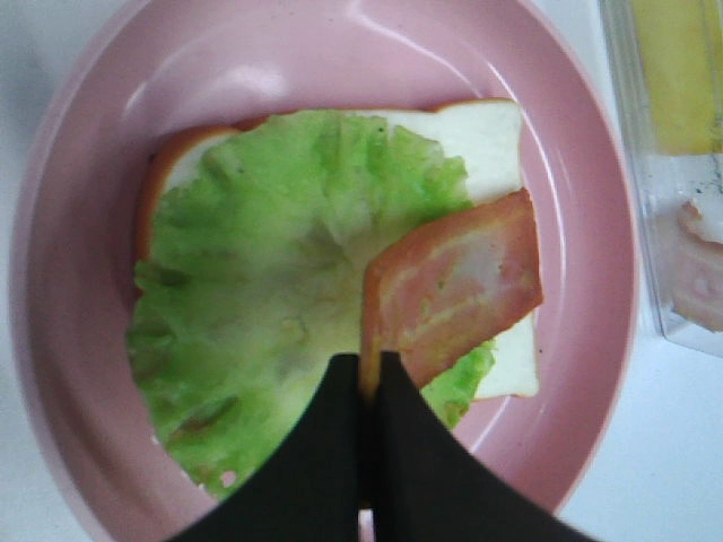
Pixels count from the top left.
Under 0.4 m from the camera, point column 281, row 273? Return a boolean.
true
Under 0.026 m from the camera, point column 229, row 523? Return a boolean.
false
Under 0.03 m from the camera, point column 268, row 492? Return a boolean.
false
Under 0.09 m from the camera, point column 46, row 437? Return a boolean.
false
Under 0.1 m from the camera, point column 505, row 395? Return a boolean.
false
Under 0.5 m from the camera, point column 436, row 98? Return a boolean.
true
